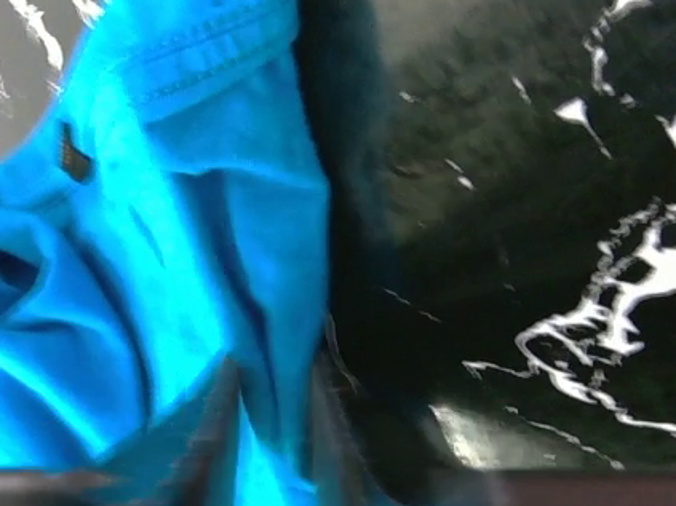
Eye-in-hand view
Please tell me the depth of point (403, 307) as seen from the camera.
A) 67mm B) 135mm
B
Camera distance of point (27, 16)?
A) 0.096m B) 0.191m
B
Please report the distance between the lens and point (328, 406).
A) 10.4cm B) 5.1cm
A
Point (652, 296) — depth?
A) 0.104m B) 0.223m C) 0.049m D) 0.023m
A
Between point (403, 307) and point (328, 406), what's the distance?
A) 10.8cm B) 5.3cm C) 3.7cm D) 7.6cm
C
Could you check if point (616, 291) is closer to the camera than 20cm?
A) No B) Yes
B
